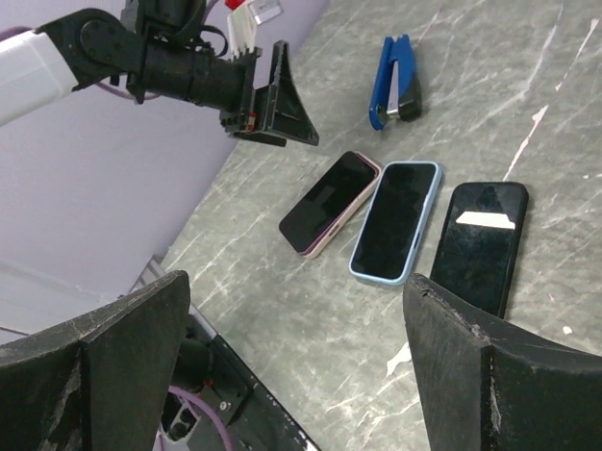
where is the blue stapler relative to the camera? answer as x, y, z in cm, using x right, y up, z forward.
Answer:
(11.2, 18.6, 55.3)
